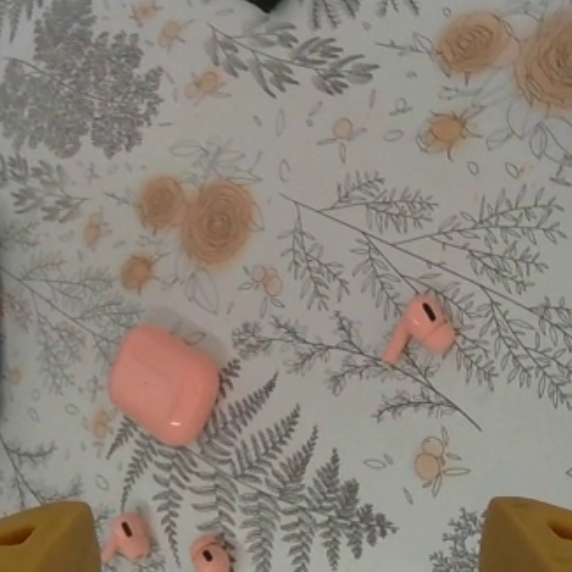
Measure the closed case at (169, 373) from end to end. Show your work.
True size ≈ 4.4 cm
Edges: (141, 425), (187, 342)
Size in the image = √((187 - 141)² + (425 - 342)²) = 95 px
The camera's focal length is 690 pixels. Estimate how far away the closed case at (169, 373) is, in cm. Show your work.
Depth = focal length × true size / size in the image = 690 × 4.4 / 95 = 32.0 cm
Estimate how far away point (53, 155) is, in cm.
42.1
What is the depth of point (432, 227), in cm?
28.1
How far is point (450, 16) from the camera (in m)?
0.292
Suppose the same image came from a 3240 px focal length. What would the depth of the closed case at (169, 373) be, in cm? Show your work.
Depth = focal length × true size / size in the image = 3240 × 4.4 / 95 = 150.1 cm
